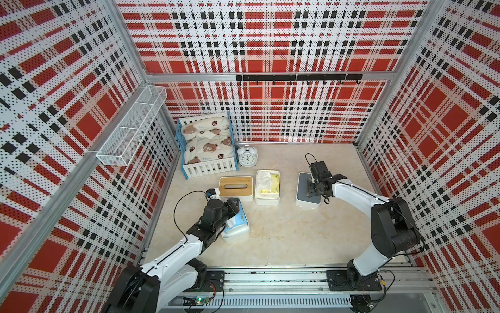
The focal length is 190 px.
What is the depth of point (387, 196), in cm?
101.2
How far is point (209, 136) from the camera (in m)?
1.15
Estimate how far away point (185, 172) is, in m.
1.03
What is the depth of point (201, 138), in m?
1.14
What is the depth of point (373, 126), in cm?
112.4
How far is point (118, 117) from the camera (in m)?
0.74
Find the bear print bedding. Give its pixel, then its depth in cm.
(206, 140), 113.3 cm
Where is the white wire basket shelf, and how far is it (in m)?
(122, 145), 0.709 m
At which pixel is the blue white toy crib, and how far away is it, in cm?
(207, 145), 109.1 cm
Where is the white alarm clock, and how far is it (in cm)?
(248, 155), 106.1 cm
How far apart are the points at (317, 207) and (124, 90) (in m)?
1.00
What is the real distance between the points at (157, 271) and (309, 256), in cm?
59.1
